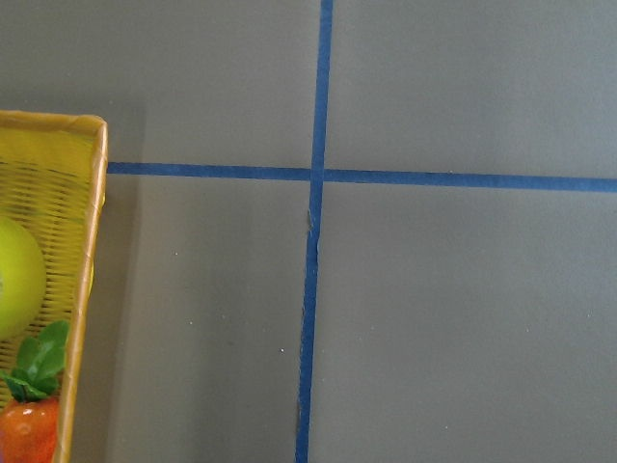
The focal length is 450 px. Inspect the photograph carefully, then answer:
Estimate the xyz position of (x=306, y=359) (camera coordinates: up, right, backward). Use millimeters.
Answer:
(-103, -3, -354)

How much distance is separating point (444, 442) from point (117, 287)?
0.289m

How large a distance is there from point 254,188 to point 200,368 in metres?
0.153

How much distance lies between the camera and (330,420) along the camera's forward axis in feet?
1.144

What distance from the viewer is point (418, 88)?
35.6cm

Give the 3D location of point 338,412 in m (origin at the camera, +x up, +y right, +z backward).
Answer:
(-0.142, 0.023, -0.348)

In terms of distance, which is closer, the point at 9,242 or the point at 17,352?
the point at 9,242

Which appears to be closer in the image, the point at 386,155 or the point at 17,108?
the point at 386,155

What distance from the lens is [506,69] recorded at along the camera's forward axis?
0.350m

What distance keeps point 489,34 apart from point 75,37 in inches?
13.79

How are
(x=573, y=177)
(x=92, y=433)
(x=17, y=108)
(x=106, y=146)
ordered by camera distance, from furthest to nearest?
(x=17, y=108) → (x=92, y=433) → (x=573, y=177) → (x=106, y=146)

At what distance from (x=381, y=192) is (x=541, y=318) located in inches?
6.07

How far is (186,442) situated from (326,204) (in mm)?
223

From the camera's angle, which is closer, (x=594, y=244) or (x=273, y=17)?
(x=594, y=244)

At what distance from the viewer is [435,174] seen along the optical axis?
352 mm

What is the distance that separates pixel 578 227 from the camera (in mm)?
338

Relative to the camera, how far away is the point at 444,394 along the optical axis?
341 mm

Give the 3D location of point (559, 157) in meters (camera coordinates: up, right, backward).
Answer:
(0.056, 0.192, -0.342)

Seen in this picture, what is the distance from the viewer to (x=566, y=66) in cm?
34.5

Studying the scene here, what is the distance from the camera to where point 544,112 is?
0.345 m

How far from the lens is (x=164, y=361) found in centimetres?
36.4

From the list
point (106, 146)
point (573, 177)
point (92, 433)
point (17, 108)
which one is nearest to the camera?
point (106, 146)
